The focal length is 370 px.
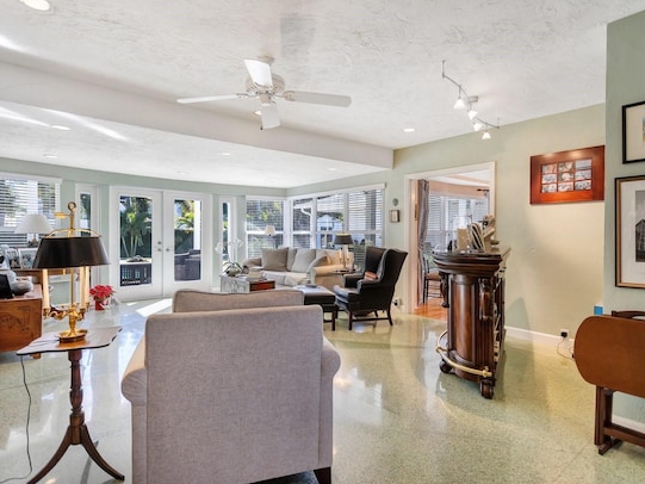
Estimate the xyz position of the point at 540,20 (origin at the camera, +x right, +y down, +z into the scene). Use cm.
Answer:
(139, -141, 234)

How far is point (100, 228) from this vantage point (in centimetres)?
656

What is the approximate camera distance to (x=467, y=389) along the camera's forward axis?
2982 millimetres

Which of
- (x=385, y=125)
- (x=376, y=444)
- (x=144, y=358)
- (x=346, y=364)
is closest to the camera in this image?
(x=144, y=358)

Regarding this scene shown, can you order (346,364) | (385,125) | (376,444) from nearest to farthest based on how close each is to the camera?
(376,444)
(346,364)
(385,125)

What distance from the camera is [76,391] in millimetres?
1866

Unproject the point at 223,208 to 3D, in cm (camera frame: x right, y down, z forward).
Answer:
(-217, -74, 813)

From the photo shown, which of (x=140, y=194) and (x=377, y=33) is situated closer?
(x=377, y=33)

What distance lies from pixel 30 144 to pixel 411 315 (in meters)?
5.63

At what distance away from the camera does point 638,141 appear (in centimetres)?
223

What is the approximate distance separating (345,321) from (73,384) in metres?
3.85

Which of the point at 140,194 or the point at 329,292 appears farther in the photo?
the point at 140,194

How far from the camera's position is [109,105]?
3460 mm

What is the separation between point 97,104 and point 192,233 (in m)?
4.53

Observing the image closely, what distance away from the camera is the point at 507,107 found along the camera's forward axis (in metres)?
3.90

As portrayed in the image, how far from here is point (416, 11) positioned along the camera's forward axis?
7.37 ft

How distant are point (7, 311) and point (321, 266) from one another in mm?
3987

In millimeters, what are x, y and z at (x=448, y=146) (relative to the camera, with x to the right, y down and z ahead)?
(1763, -1338, 5146)

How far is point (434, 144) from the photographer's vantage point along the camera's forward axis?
5327 mm

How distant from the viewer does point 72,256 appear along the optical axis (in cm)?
181

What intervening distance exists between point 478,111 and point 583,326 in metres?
2.66

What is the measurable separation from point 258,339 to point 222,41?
2101 mm

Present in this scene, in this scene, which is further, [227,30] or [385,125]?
[385,125]
